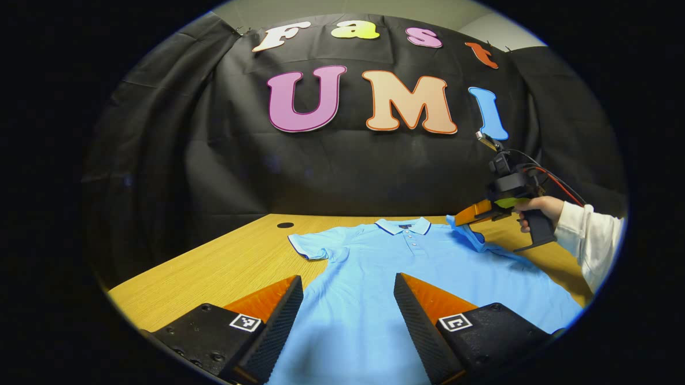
range to the spot at column 292, row 128	619 millimetres
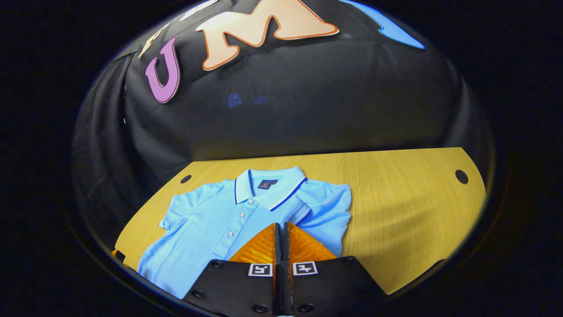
range to the spot at column 288, row 83	273 millimetres
